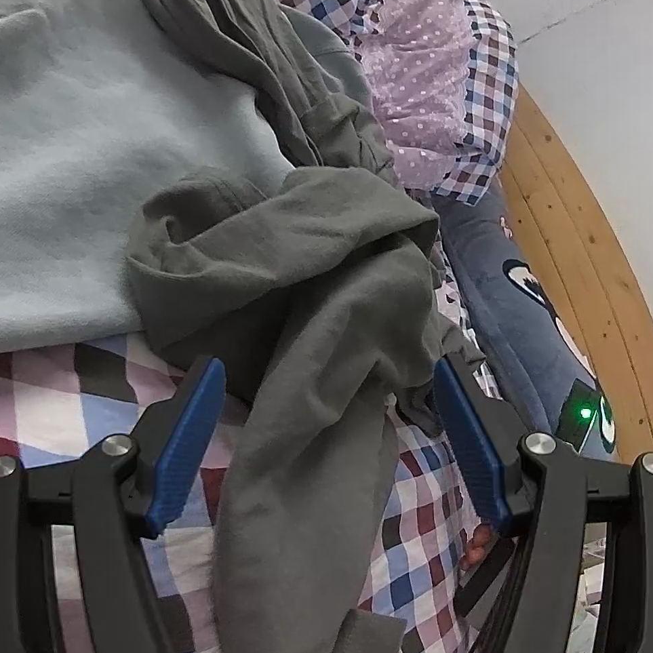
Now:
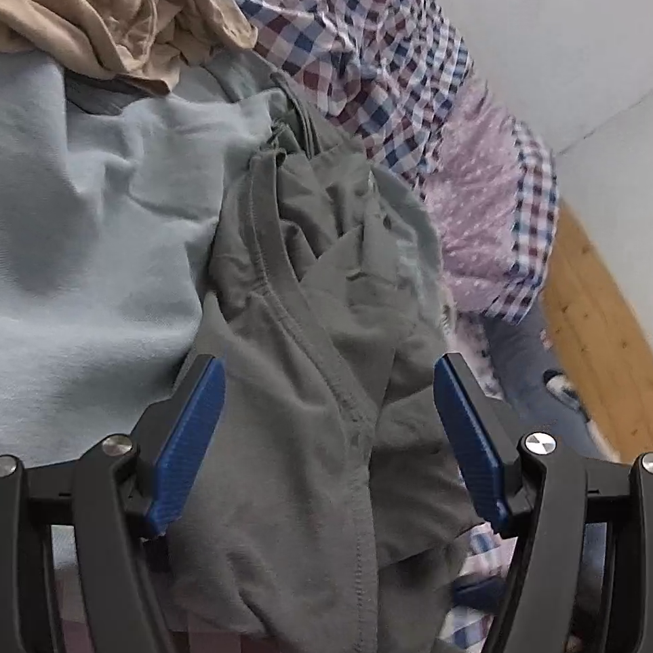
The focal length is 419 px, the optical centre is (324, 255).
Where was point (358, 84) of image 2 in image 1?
out of view
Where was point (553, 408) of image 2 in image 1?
[516, 300]
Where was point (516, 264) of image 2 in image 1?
[469, 135]
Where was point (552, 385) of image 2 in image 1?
[513, 275]
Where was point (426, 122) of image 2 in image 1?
out of view
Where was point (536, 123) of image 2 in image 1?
[493, 1]
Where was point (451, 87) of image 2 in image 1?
out of view
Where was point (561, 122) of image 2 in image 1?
[523, 9]
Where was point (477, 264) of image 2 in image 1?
[424, 132]
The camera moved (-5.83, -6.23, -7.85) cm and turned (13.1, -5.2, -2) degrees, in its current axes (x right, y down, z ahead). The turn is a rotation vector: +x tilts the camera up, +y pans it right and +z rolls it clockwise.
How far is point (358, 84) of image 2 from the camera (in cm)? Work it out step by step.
In image 1: out of view, so can't triangulate
Depth ≈ 59.1 cm
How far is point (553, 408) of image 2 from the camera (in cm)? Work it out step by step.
In image 1: (516, 300)
Lens distortion: too large to triangulate
Depth ≈ 77.2 cm
